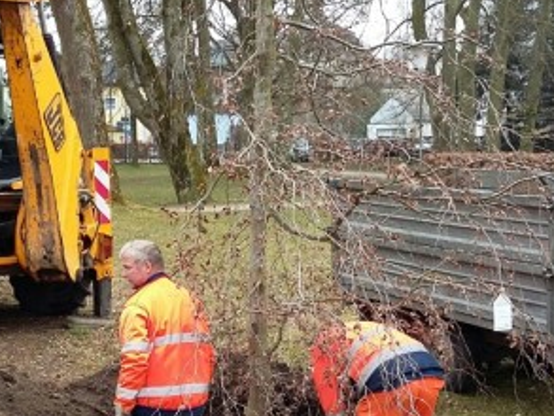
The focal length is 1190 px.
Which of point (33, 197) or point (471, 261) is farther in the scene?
point (33, 197)

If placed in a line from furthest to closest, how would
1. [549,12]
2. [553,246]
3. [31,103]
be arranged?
1. [549,12]
2. [31,103]
3. [553,246]

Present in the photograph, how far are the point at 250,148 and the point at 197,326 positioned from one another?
914mm

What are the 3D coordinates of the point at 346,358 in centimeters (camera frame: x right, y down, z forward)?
(34, 73, 583)

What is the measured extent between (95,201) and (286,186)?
477 centimetres

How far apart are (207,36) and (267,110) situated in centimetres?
234

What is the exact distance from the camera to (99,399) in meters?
7.44

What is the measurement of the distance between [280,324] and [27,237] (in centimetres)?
425

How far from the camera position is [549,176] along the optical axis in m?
7.74

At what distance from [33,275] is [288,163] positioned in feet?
14.7

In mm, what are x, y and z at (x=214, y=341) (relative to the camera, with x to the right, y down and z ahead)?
(-312, 666, 5931)

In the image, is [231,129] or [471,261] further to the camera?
[471,261]

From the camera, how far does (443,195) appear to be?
20.1ft

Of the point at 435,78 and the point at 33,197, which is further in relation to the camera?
the point at 33,197

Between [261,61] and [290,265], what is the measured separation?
103cm

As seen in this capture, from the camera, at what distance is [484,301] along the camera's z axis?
295 inches

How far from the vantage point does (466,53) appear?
19.8 feet

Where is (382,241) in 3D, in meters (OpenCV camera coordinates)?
(0.72, 0.23, 8.21)

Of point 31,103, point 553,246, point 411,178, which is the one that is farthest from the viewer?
point 31,103

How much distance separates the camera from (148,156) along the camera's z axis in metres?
62.2

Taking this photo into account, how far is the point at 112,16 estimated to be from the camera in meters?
24.6

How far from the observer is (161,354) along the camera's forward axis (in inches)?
229

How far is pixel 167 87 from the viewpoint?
25074 millimetres
